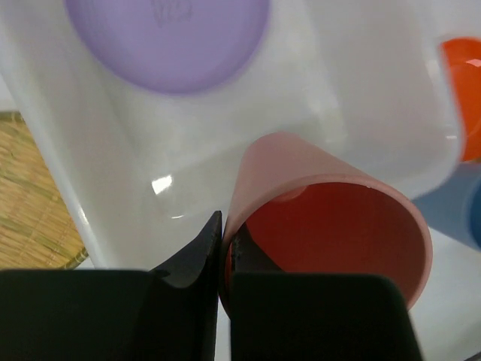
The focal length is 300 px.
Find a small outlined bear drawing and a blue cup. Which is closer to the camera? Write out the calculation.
Small outlined bear drawing: pixel (169, 11), depth: about 30.6 cm
Blue cup: pixel (449, 208), depth: about 26.5 cm
Comparison: 26.5 < 30.6
Closer to the camera: blue cup
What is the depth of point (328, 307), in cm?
3.2
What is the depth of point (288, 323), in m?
0.031
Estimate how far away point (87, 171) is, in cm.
21.6
